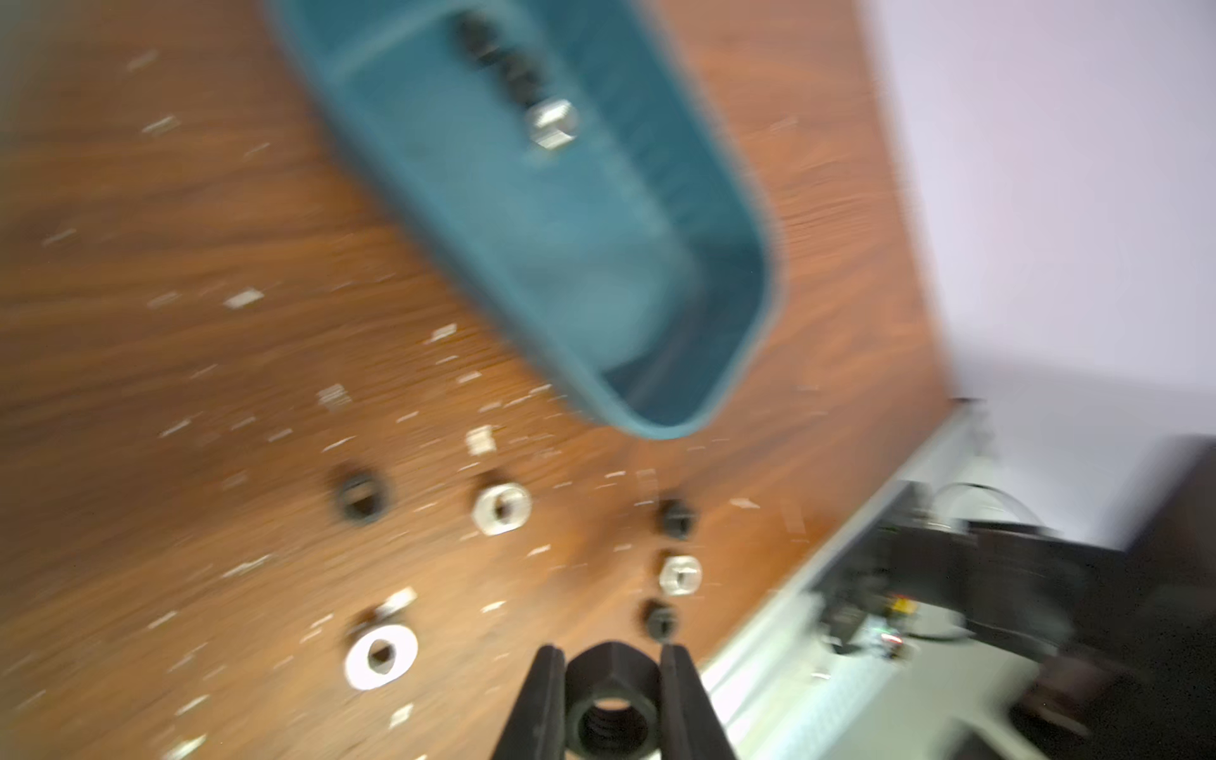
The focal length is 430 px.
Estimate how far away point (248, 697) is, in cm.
17.5
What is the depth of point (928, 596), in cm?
34.4
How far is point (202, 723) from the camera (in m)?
0.167
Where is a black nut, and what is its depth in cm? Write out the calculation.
Location: (610, 674)
Edges: (566, 700), (658, 700)
Apparent span = 658 - 566 = 92 px
Real span ≈ 1.7 cm
Depth = focal length * real span / apparent span = 430 * 1.7 / 92 = 7.9 cm
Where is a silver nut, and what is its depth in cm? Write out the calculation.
Location: (504, 502)
Edges: (472, 518), (531, 498)
Apparent span = sqrt((531 - 472)^2 + (518 - 498)^2) = 62 px
Real span ≈ 3.3 cm
Depth = focal length * real span / apparent span = 430 * 3.3 / 62 = 22.9 cm
